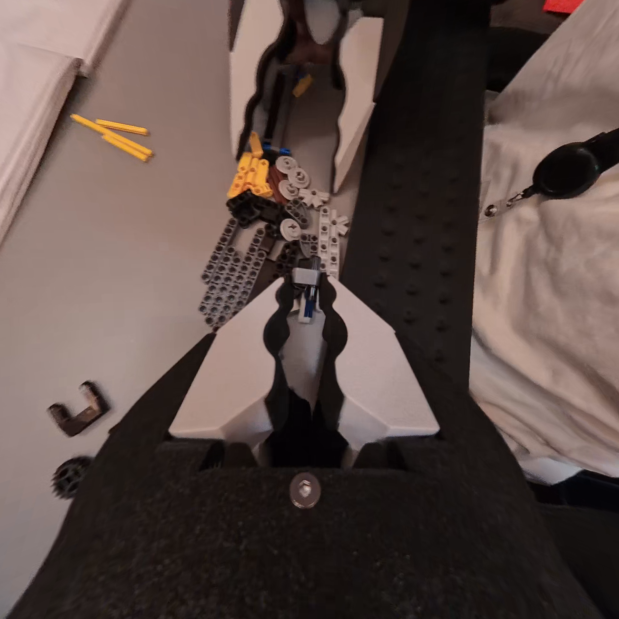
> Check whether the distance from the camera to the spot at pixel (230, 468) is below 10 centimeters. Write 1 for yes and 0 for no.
1
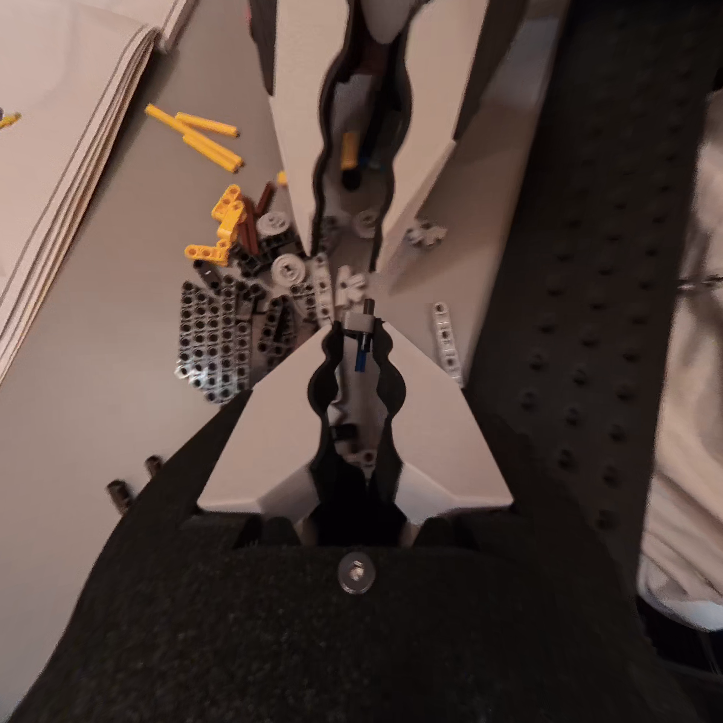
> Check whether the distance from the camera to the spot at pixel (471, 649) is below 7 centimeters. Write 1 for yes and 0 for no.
1
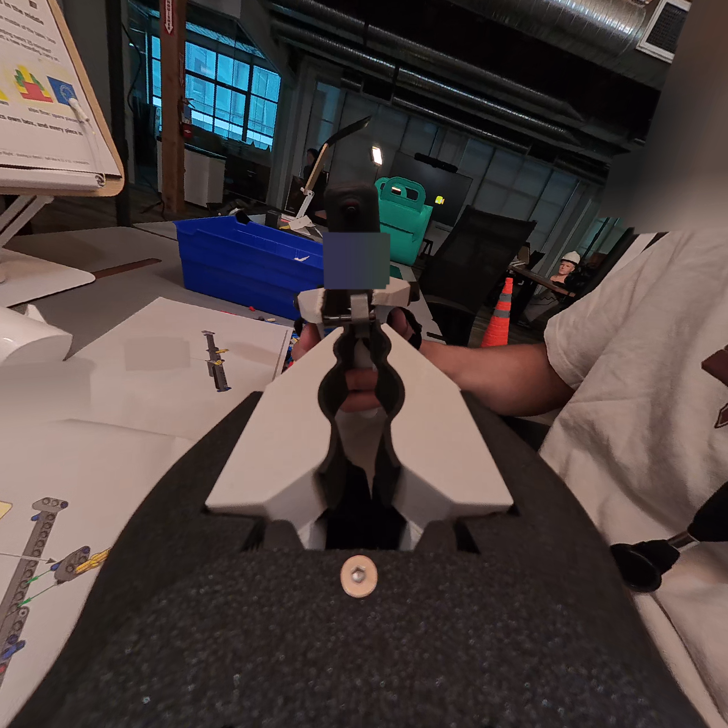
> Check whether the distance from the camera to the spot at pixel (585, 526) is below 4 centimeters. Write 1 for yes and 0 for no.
0
